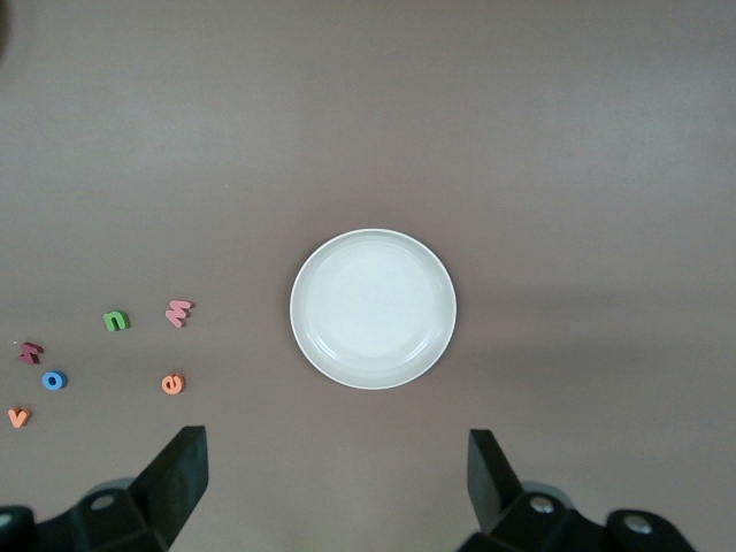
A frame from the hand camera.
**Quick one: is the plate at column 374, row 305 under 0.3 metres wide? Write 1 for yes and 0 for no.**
1

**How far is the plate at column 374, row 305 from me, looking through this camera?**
about 21.7 inches

